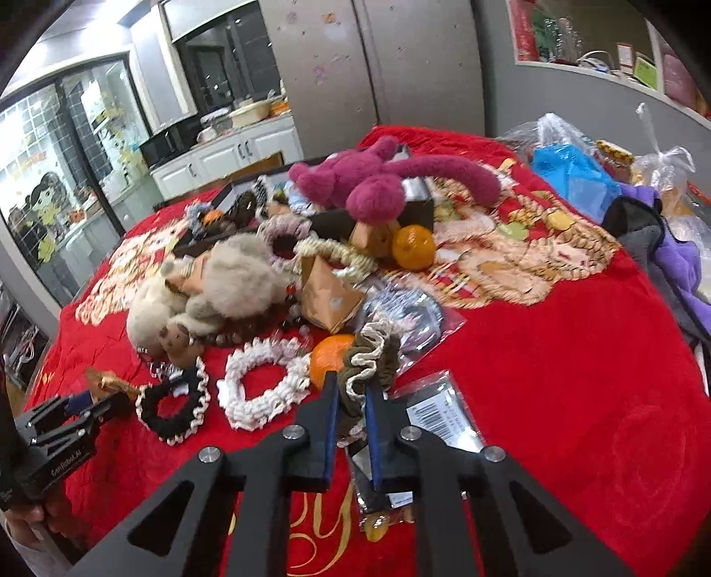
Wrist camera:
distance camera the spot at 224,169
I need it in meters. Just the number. 1.61
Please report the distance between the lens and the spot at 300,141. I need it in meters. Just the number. 1.14
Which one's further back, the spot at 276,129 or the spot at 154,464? spot at 276,129
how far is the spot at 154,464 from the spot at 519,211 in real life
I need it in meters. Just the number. 0.43
